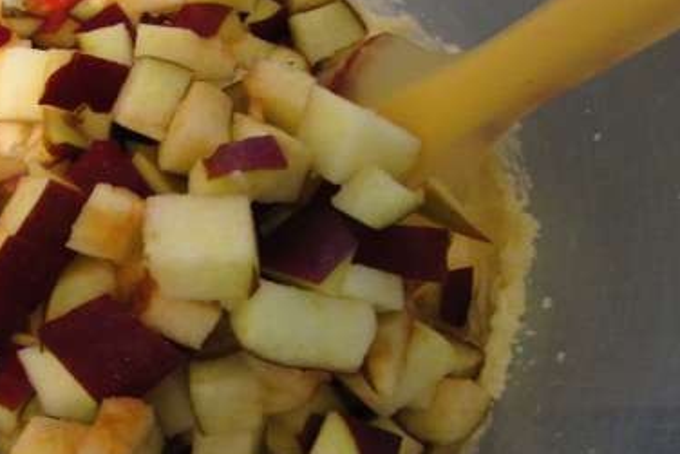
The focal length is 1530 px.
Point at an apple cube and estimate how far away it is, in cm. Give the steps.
Position in the image: (304, 328)
Opposite edges: (232, 317), (371, 339)
Size in the image = √((371 − 232)² + (339 − 317)²) = 141 px
True size ≈ 2.4 cm
Distance from the camera = focal length × true size ÷ size in the image = 1530 × 2.4 ÷ 141 = 26.0 cm
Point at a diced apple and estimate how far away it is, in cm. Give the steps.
Position in the image: (109, 349)
Opposite edges: (44, 324), (170, 371)
Size in the image = √((170 − 44)² + (371 − 324)²) = 134 px
True size ≈ 2.3 cm
Distance from the camera = focal length × true size ÷ size in the image = 1530 × 2.3 ÷ 134 = 26.3 cm
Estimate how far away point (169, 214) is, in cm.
25.7
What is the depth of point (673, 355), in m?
0.270
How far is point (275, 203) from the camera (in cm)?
27.2
